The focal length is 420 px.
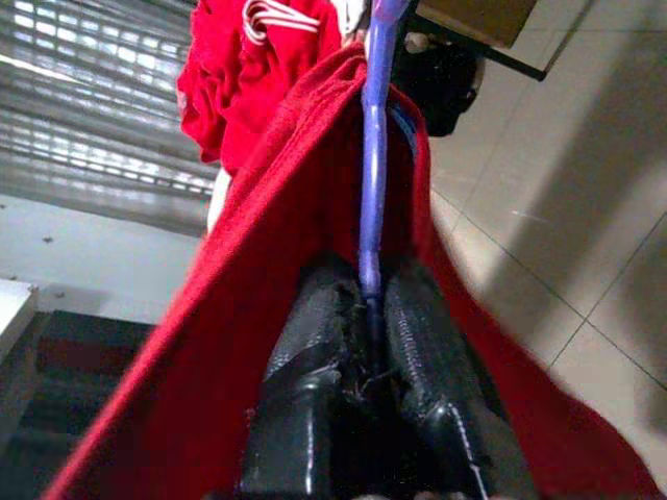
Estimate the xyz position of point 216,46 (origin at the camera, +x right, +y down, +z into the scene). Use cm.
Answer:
(-11.7, -21.1, 45.6)

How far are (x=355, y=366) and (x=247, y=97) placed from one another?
412mm

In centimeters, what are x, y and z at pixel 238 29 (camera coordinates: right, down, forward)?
(-9.1, -22.2, 44.2)

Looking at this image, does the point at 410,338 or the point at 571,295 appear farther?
the point at 571,295

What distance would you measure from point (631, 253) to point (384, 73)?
96.3 centimetres

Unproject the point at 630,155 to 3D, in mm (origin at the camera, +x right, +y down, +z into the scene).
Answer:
(638, -181, 873)

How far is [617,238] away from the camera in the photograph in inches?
34.13

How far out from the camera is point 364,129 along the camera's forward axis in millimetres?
88

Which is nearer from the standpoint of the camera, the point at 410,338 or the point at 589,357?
the point at 410,338

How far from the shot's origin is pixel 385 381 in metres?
0.062

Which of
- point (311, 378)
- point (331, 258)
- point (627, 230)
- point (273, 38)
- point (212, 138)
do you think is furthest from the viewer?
point (627, 230)

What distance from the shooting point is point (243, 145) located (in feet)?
1.416

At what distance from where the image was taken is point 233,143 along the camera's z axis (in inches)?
17.32

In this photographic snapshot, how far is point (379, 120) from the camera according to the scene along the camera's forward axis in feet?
0.285

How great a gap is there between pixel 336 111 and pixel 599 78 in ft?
3.703

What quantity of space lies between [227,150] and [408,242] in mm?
386

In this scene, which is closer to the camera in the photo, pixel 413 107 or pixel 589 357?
pixel 413 107

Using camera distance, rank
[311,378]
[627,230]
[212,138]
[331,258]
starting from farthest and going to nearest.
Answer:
[627,230], [212,138], [331,258], [311,378]

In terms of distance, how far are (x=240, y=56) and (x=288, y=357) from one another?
0.432 m

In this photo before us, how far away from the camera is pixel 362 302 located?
74 mm

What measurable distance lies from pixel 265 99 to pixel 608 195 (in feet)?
2.717

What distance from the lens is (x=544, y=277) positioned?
100.7 centimetres

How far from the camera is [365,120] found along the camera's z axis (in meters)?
0.088
